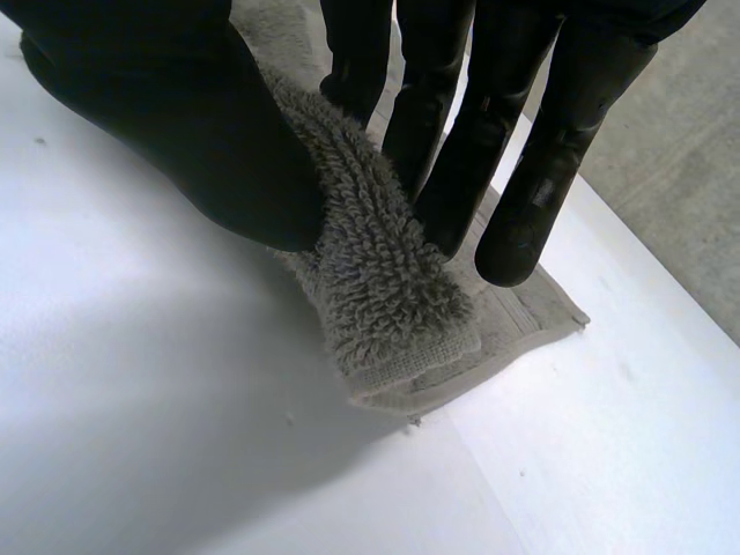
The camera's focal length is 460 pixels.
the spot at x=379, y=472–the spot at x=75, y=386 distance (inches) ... 4.1
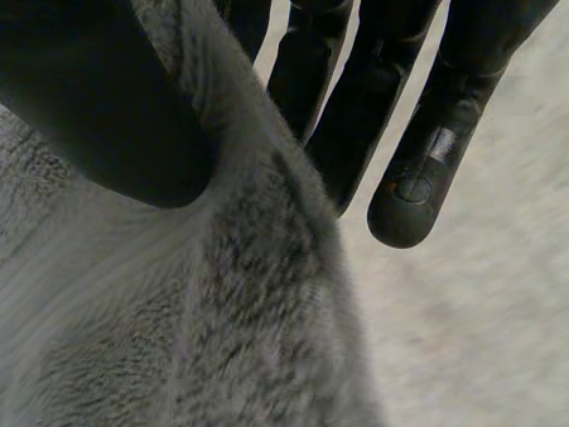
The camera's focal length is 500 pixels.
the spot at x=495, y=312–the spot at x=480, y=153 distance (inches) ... 8.1
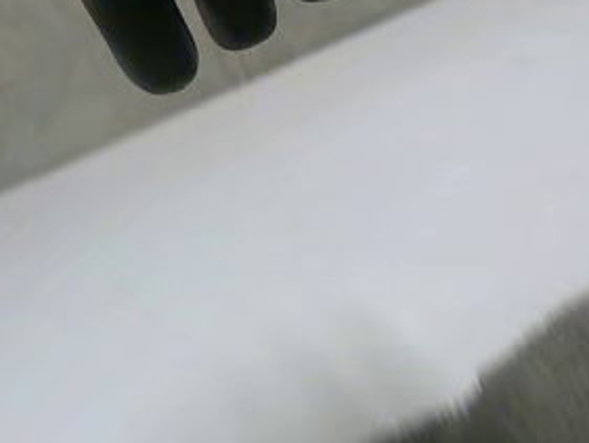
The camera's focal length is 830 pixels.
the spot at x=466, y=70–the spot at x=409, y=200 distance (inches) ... 7.0
